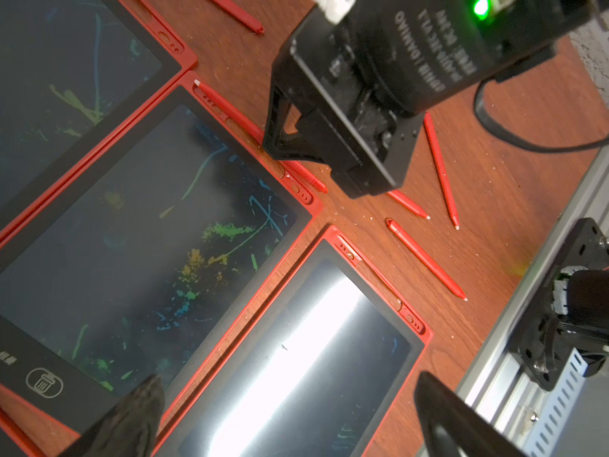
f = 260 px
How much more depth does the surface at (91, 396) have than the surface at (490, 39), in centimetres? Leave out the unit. 6.9
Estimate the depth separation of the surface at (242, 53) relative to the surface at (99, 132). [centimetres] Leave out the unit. 3.8
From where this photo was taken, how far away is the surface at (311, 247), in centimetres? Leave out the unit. 21.2
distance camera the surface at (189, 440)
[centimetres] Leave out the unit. 17.0
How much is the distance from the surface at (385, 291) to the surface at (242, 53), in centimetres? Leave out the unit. 22.4
